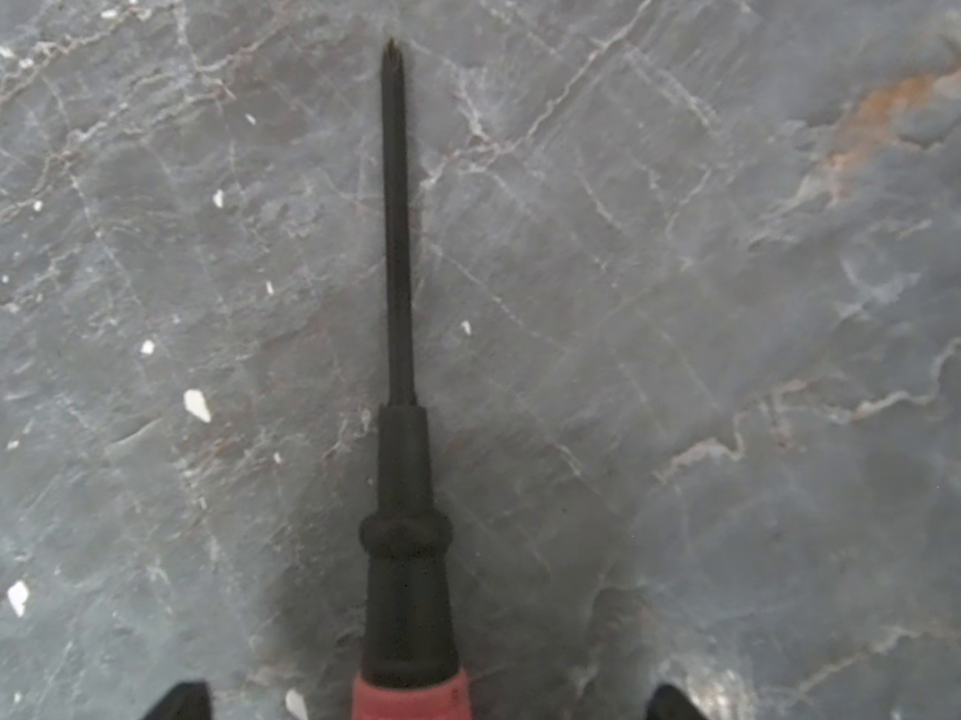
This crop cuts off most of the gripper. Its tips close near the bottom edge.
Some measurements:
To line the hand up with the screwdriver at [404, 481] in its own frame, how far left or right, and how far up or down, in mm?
left: 4 and up: 22
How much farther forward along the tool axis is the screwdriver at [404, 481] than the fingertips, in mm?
25
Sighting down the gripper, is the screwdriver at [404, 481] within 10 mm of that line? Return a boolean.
False
